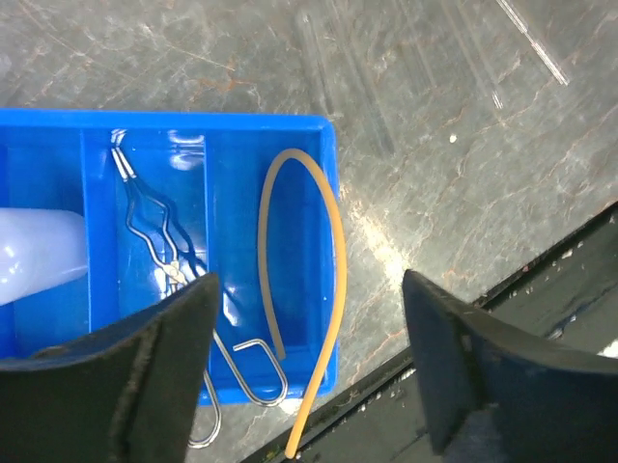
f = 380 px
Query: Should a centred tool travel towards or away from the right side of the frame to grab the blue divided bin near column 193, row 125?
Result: Away from
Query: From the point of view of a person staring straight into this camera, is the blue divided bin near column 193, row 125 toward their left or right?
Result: Right
